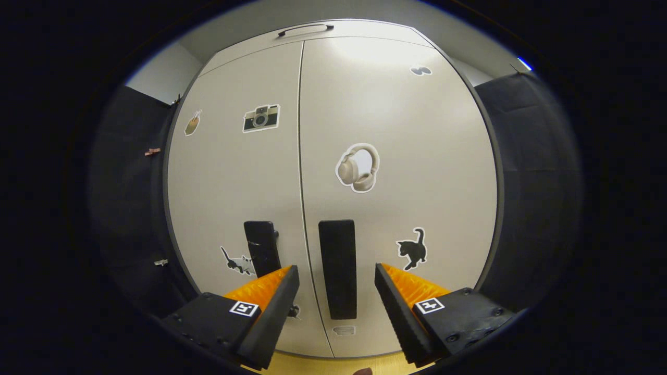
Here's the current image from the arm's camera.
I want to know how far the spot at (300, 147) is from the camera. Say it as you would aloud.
Eighteen centimetres

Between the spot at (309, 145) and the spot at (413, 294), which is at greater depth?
The spot at (309, 145)

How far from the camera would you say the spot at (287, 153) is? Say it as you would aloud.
Eighteen centimetres

